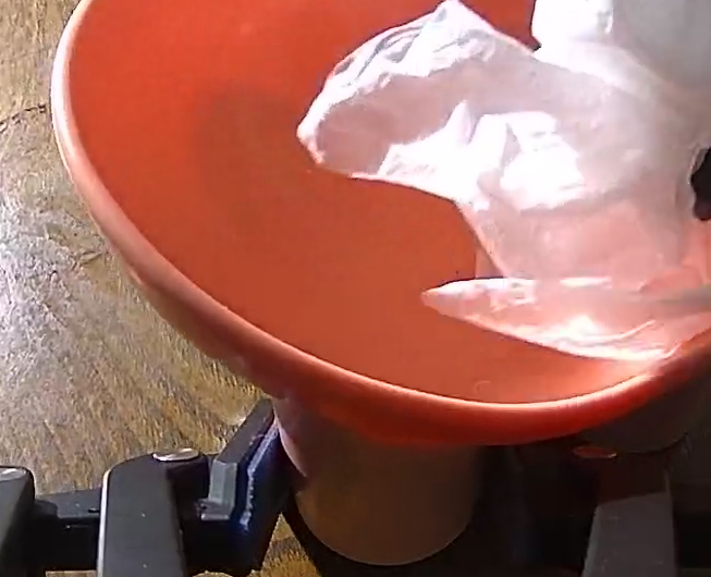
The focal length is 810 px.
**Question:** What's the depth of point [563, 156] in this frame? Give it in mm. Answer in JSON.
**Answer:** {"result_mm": 122}

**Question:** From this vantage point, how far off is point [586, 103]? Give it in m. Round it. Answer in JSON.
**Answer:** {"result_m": 0.12}

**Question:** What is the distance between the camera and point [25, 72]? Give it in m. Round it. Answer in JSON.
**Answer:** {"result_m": 0.27}

